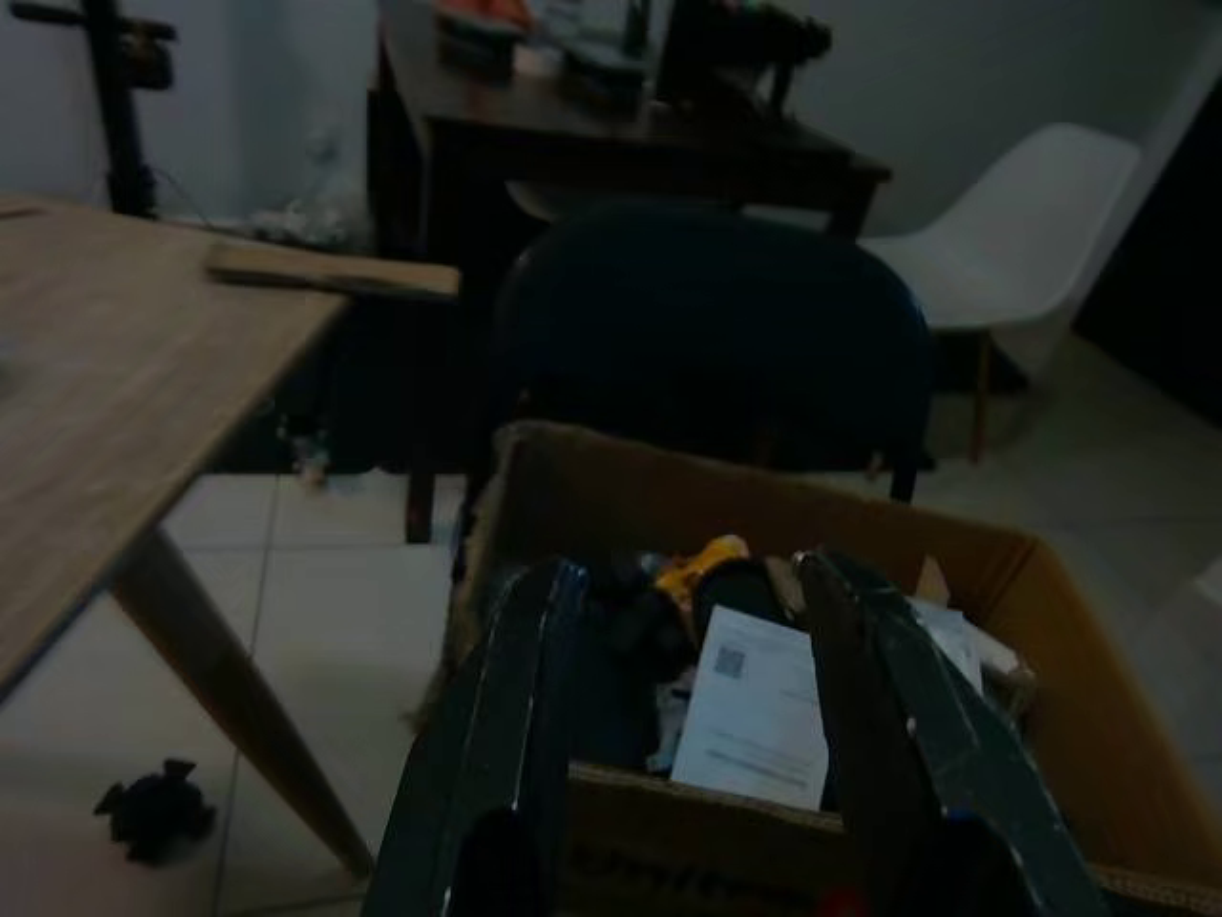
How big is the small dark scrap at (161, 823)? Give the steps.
Real size ≈ 9.2 cm
Endpoints: (139, 778), (177, 856)
Size in pixels = √((177 - 139)² + (856 - 778)²) = 87 px
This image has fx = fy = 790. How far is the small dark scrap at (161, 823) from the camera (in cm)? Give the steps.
Depth = focal length × real size / size in pixels = 790 × 9.2 / 87 = 83.5 cm
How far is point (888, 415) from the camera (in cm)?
72.9
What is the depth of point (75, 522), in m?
0.286
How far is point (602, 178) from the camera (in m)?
0.997
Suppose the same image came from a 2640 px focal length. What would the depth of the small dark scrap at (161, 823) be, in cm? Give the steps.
Depth = focal length × real size / size in pixels = 2640 × 9.2 / 87 = 279.2 cm
